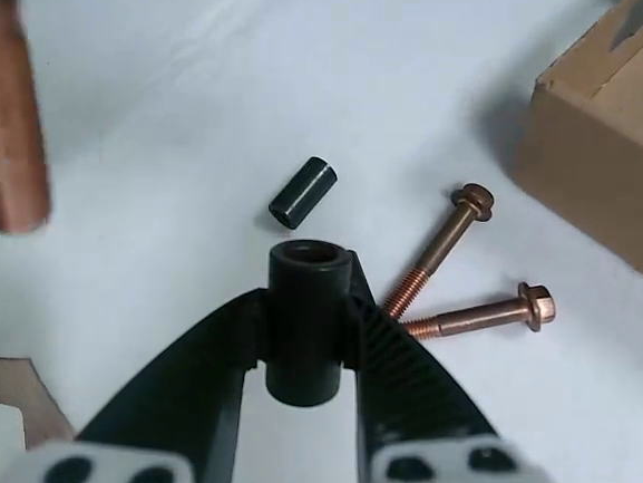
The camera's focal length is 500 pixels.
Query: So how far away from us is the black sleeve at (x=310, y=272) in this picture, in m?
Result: 0.119 m
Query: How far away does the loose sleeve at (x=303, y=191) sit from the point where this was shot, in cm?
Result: 24.0 cm
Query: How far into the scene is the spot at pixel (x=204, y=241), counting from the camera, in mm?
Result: 249 mm
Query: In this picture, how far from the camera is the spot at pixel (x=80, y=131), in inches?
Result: 11.5 in
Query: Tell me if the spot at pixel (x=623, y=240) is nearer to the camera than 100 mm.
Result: no
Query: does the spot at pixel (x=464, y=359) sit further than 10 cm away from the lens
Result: yes
